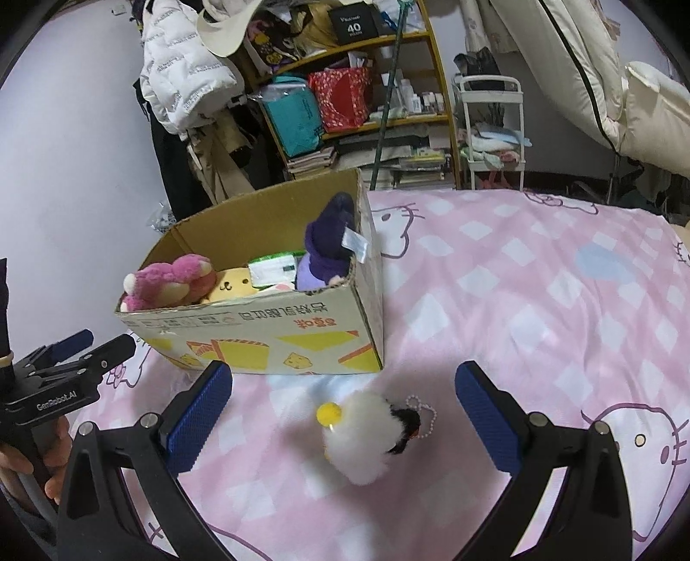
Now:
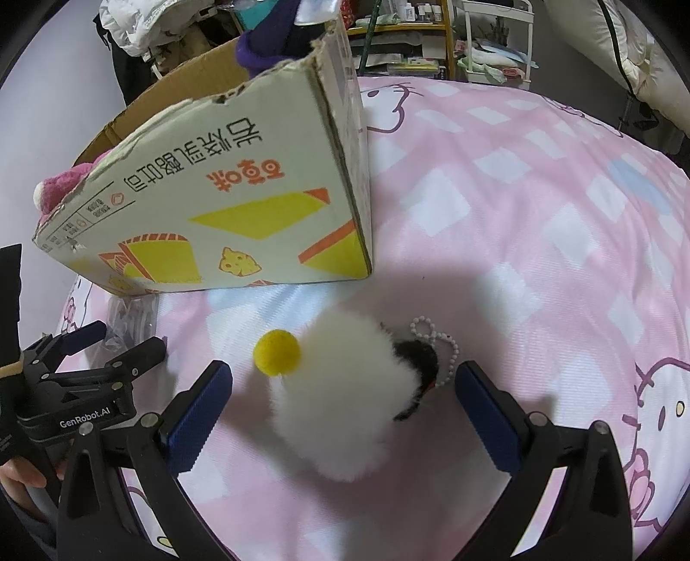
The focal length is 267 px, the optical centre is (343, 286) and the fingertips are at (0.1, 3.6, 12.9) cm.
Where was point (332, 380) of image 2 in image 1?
[356, 431]
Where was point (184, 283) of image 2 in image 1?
[251, 369]
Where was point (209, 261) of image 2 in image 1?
[278, 358]
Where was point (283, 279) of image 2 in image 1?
[325, 372]
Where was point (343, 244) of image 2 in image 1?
[365, 354]
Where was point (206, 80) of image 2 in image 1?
[260, 210]
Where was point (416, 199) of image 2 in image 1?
[413, 316]
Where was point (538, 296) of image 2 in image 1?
[496, 376]
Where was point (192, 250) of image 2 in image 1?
[269, 352]
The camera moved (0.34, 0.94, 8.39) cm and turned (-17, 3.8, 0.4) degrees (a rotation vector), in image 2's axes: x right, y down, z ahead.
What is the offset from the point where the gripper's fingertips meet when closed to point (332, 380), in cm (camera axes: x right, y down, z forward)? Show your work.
Match in image 1: (356, 431)
Lens distortion: too large to triangulate
Depth by eye ≈ 10.7 cm
Right of the camera = (x − centre x) × depth / focal length = (332 − 343) × 10.7 / 267 = -0.4 cm
Down from the camera = (y − centre y) × depth / focal length = (380 − 286) × 10.7 / 267 = 3.8 cm
From the fingertips = (right, down, depth) − fingertips = (-0.4, 3.8, 10.7) − (0.1, 3.6, 12.9) = (-0.5, 0.2, -2.2) cm
Would closing now pinch that exact spot? yes
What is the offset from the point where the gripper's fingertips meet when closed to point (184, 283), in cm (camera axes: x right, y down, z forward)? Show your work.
Match in image 1: (251, 369)
Lens distortion: too large to triangulate
Depth by eye ≈ 15.2 cm
Right of the camera ≈ -10.4 cm
Down from the camera ≈ -0.2 cm
From the fingertips = (right, down, depth) − fingertips = (-10.4, -0.2, 15.2) − (0.1, 3.6, 12.9) = (-10.5, -3.8, 2.3) cm
Would closing now pinch that exact spot? no
